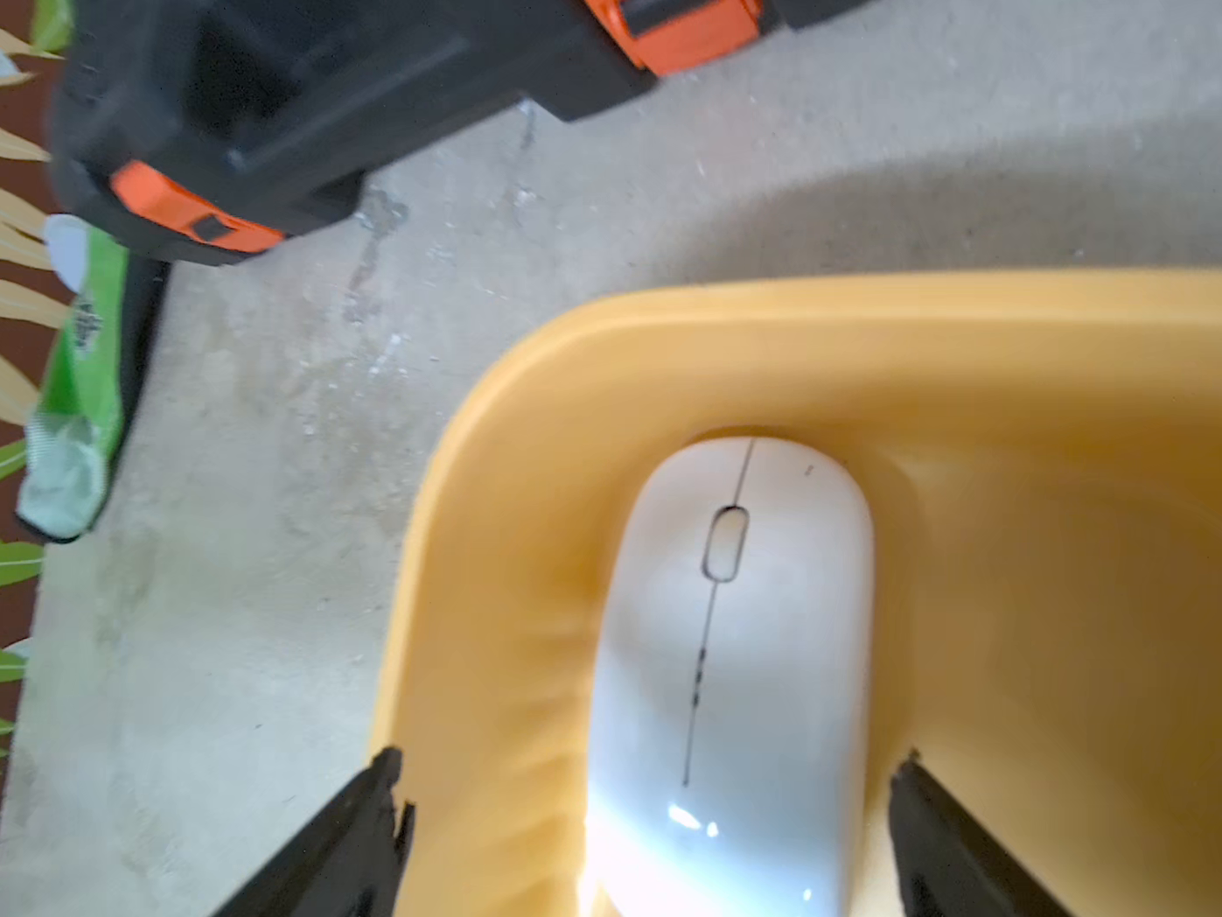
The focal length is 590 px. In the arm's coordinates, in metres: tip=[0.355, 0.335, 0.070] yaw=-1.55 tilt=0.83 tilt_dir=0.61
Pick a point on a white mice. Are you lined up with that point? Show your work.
White mice: at (735, 646)
Going straight down, the gripper lands at: (700, 764)
Error right in the image ≈ 0.007 m
Error up in the image ≈ 0.021 m
Image right, in the arm's axes = (cos(yaw), sin(yaw)) = (cos(-1.55), sin(-1.55)) = (0.021, -1.000)
Image up, in the arm's axes = (-sin(yaw), cos(yaw)) = (1.000, 0.021)
Move = error right × image right + error up × image up = 0.007 × (0.021, -1.000) + 0.021 × (1.000, 0.021) = (0.021, -0.007) m
Goal = tip + move = (0.355, 0.335) + (0.021, -0.007) = (0.376, 0.328) m
Length of the move = √(0.021² + (-0.007)²) = 0.022 m
Lined up (within 0.02 m)? 0.022 ≥ 0.02, so no
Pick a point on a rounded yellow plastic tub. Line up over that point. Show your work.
Rounded yellow plastic tub: at (1201, 612)
Going straight down, the gripper lands at: (700, 764)
Error right in the image ≈ 0.084 m
Error up in the image ≈ 0.027 m
Image right, in the arm's axes = (cos(yaw), sin(yaw)) = (cos(-1.55), sin(-1.55)) = (0.021, -1.000)
Image up, in the arm's axes = (-sin(yaw), cos(yaw)) = (1.000, 0.021)
Move = error right × image right + error up × image up = 0.084 × (0.021, -1.000) + 0.027 × (1.000, 0.021) = (0.029, -0.083) m
Goal = tip + move = (0.355, 0.335) + (0.029, -0.083) = (0.384, 0.252) m
Length of the move = √(0.029² + (-0.083)²) = 0.088 m
Lined up before the move (within 0.02 m)? 0.088 ≥ 0.02, so no
